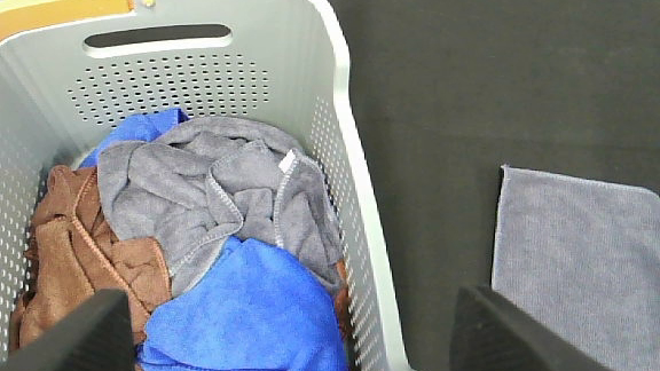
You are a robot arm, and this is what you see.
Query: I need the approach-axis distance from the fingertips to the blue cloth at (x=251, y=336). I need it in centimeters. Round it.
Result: About 25 cm
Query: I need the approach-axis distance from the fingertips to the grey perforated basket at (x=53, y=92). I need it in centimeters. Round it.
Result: About 36 cm
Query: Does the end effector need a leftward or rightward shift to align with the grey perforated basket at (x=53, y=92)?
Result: Left
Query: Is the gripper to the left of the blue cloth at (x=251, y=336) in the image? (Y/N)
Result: N
